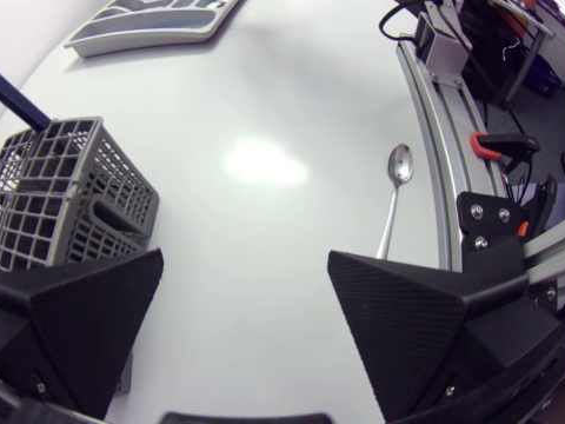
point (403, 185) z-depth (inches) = 10
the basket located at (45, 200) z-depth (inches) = 5
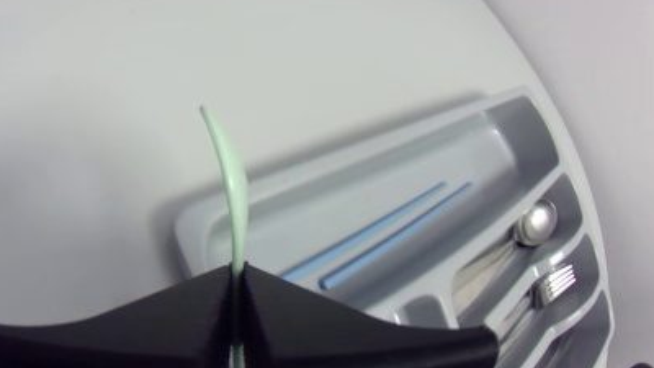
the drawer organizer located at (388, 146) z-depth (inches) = 9
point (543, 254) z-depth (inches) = 12
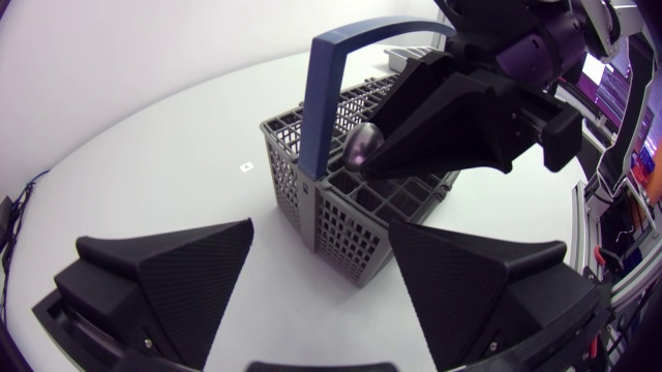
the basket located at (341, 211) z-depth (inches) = 6
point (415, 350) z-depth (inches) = 6
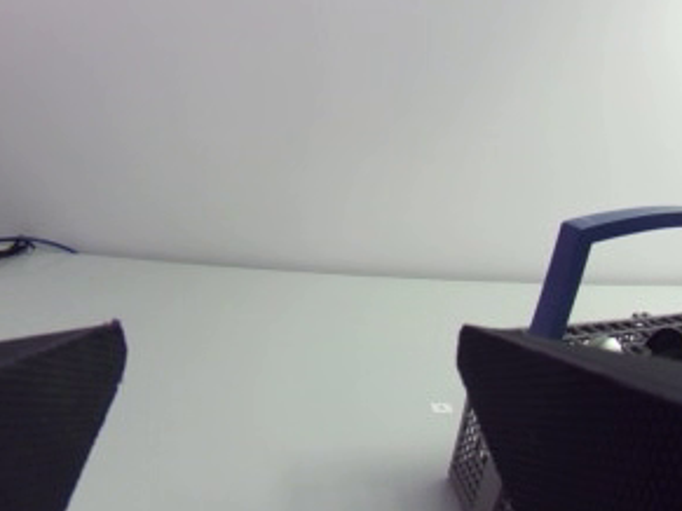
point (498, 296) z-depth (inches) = 30
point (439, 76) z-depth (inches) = 30
